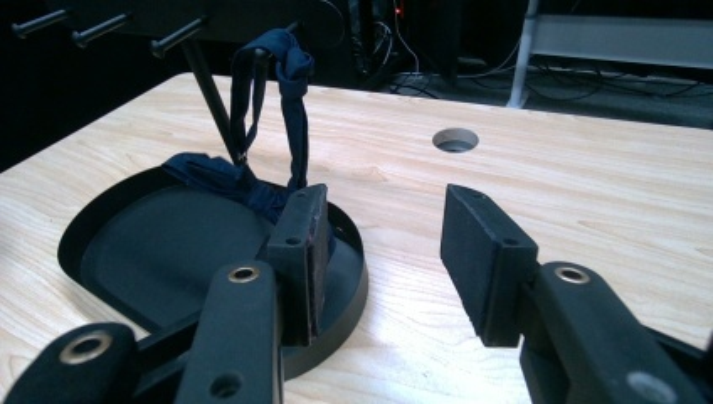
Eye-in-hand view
the spot at pixel (x=379, y=51) distance to camera (centimeters): 183.5
the spot at pixel (x=390, y=150) camera range (centimeters): 40.4
depth reading for the spot at pixel (x=66, y=125) (centimeters): 83.8
spatial distance the spot at pixel (x=379, y=51) to the spot at pixel (x=66, y=125) (centimeters): 139.6
the spot at pixel (x=485, y=287) depth value (centimeters): 7.7
distance camera to the spot at pixel (x=446, y=177) (centimeters): 35.9
